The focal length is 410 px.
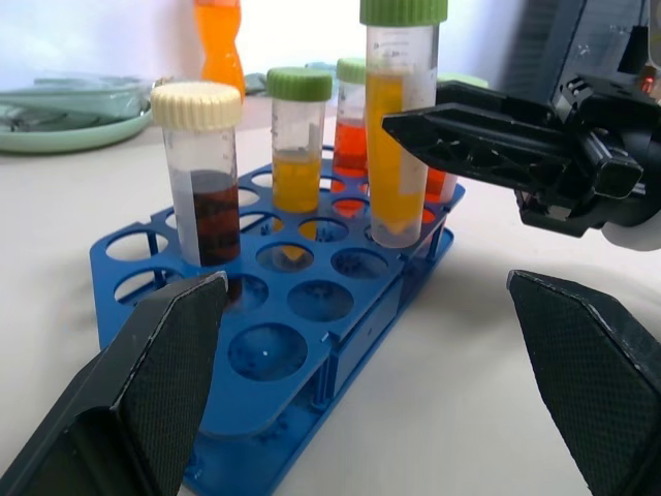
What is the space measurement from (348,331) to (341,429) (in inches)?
1.68

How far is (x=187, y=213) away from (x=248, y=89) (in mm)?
549

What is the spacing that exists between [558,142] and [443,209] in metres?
0.10

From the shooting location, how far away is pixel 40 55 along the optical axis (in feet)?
1.62

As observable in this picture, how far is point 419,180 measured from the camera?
19.7 centimetres

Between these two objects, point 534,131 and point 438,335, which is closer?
point 534,131

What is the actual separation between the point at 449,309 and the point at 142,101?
41.4 centimetres

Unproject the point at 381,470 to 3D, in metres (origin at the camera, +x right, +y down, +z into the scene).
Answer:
(0.019, 0.084, 0.154)

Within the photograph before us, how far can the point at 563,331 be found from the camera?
7.9 cm

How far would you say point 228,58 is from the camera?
56.0cm

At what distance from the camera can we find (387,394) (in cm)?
18.4

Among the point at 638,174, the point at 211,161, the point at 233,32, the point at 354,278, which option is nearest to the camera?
the point at 638,174

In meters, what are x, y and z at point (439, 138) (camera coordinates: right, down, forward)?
(0.044, -0.044, 0.165)

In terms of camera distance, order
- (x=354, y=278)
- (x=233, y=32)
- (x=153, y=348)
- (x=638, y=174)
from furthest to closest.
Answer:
(x=233, y=32) → (x=354, y=278) → (x=638, y=174) → (x=153, y=348)

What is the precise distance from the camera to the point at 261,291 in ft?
0.59

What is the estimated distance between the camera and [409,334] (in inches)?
8.66

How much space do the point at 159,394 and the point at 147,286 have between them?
0.18 meters

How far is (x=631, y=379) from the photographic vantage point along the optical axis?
2.39 inches

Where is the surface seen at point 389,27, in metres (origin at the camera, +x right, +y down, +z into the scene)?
(0.023, -0.086, 0.157)

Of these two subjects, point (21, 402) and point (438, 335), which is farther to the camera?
point (438, 335)

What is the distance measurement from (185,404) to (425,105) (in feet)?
0.49

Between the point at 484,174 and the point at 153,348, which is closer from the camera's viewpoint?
the point at 153,348

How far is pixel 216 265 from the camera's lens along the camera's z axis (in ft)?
0.61
